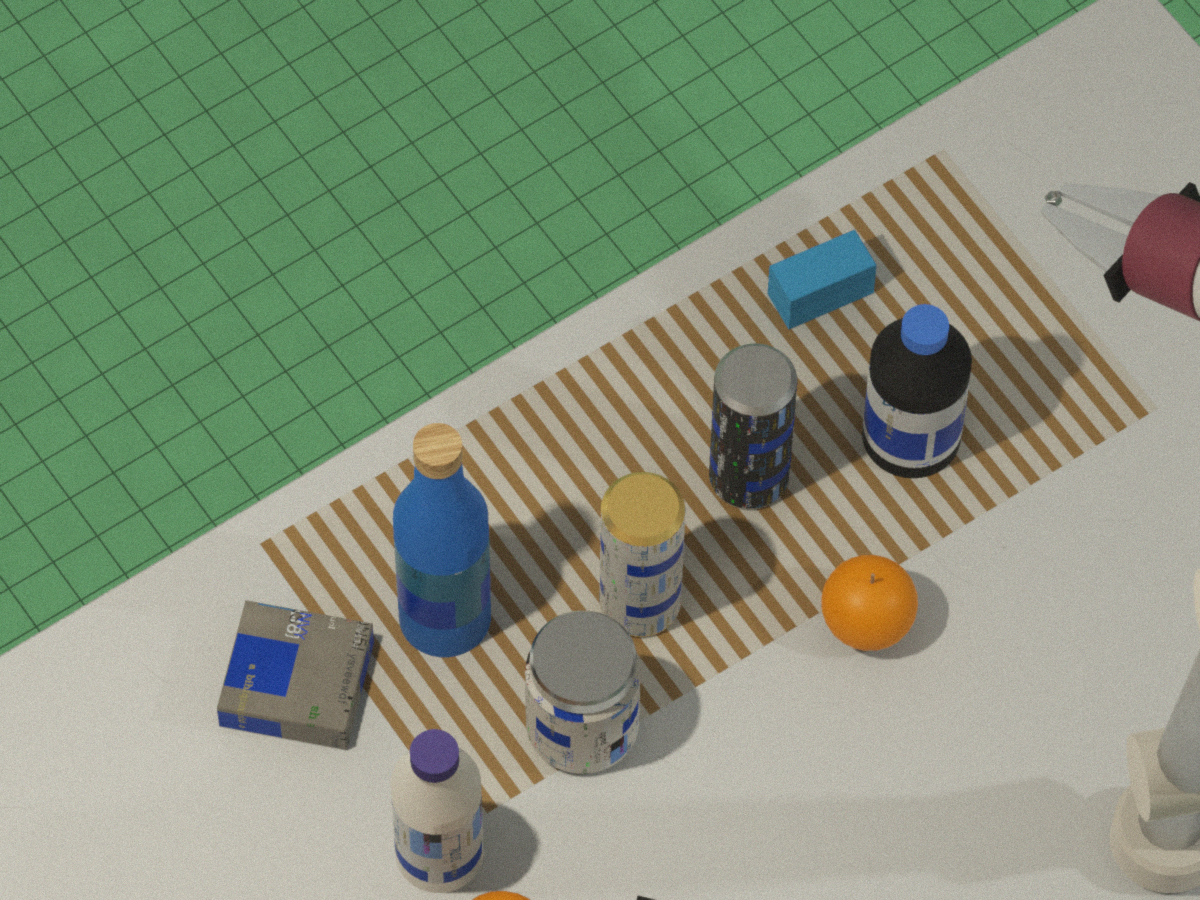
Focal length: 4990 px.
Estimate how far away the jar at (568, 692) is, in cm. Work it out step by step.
Actual size ≈ 7.1 cm
Edge pixels: (525, 692), (639, 692)
Apparent size = 639 - 525 = 114 px
Distance from the camera = focal length · actual size / apparent size = 4990 · 7.1 / 114 = 310.8 cm
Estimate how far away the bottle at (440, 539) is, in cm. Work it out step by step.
Actual size ≈ 5.9 cm
Edge pixels: (394, 541), (488, 538)
Apparent size = √((488 - 394)² + (541 - 538)²) = 94 px
Distance from the camera = focal length · actual size / apparent size = 4990 · 5.9 / 94 = 313.2 cm
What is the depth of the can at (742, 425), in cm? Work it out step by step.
Actual size ≈ 5.2 cm
Edge pixels: (712, 424), (793, 428)
Apparent size = √((793 - 712)² + (428 - 424)²) = 81 px
Distance from the camera = focal length · actual size / apparent size = 4990 · 5.2 / 81 = 320.3 cm
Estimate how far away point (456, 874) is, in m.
3.131
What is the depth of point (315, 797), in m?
3.182
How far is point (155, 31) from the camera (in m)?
4.236
